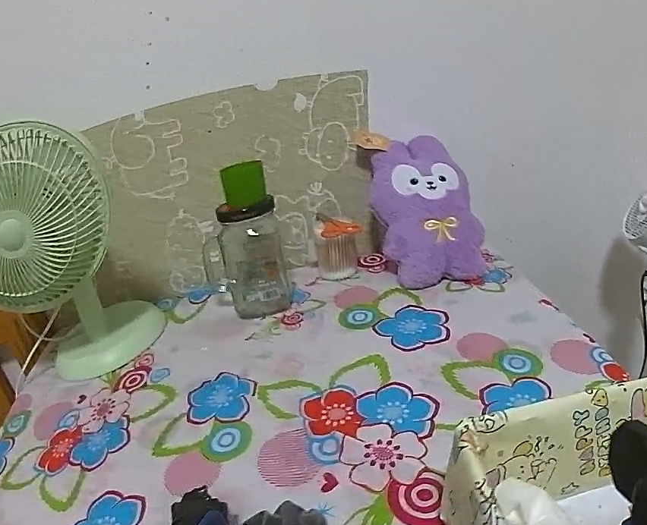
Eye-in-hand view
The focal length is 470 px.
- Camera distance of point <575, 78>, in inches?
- 25.7 inches.
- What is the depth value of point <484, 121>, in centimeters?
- 67.3 centimeters.
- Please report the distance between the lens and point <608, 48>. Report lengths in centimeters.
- 63.6 centimeters.
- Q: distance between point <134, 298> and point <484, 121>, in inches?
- 23.6 inches.
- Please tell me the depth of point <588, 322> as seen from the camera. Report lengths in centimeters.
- 83.3 centimeters.
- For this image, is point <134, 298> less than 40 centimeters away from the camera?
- No.
